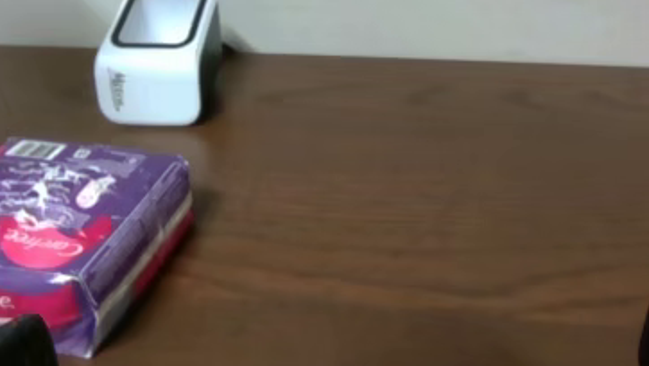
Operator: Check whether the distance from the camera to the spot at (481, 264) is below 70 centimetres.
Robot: yes
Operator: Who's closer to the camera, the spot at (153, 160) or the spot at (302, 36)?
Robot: spot at (153, 160)
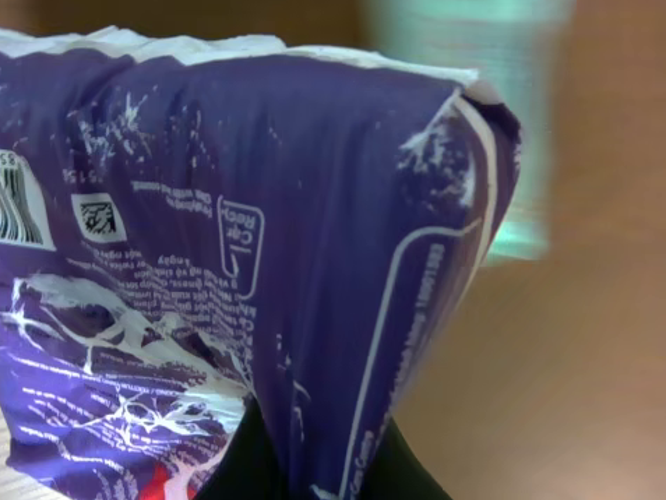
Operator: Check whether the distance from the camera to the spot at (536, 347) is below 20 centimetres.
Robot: no
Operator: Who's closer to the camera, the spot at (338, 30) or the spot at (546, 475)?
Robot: spot at (338, 30)
